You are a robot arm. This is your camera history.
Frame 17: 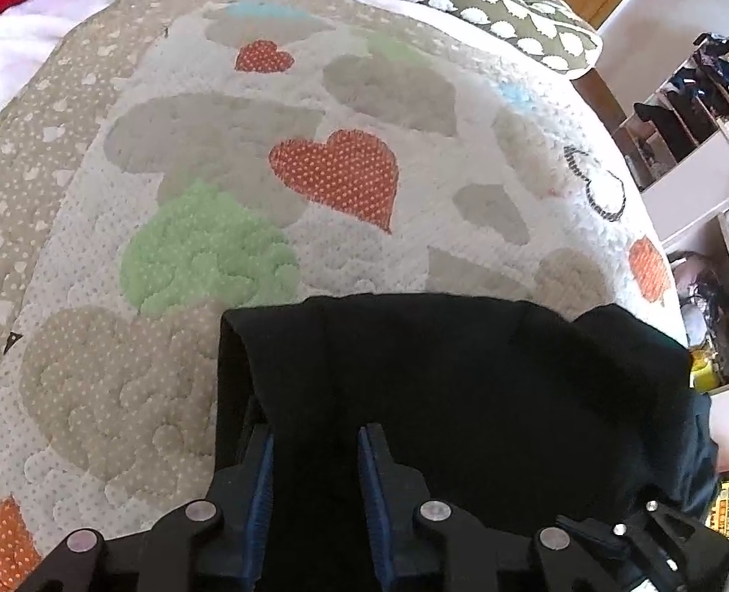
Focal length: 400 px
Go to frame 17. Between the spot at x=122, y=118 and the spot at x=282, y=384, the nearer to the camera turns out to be the spot at x=282, y=384.
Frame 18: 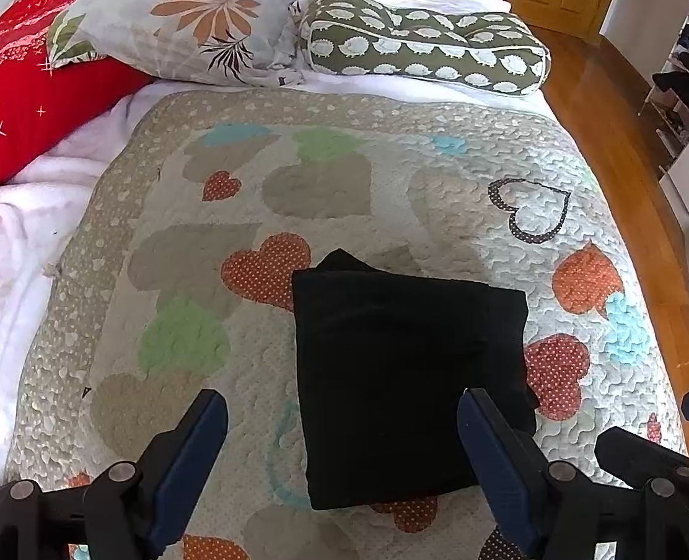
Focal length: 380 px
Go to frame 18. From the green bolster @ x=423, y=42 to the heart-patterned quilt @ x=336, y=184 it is 310mm.
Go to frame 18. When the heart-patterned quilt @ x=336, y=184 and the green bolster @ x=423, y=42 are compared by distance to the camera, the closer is the heart-patterned quilt.
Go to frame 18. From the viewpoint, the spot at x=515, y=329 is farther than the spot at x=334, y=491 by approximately 73mm.
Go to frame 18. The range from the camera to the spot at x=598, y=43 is 2132mm.
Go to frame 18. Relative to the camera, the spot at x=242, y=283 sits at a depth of 375mm.
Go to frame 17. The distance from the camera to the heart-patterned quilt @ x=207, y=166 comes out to 228mm.
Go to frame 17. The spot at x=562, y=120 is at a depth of 441mm.
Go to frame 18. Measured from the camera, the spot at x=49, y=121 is 444mm away.
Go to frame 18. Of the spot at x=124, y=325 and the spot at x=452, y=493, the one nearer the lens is the spot at x=452, y=493.
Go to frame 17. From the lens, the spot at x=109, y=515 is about 133mm away.
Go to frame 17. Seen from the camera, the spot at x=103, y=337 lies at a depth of 165mm.
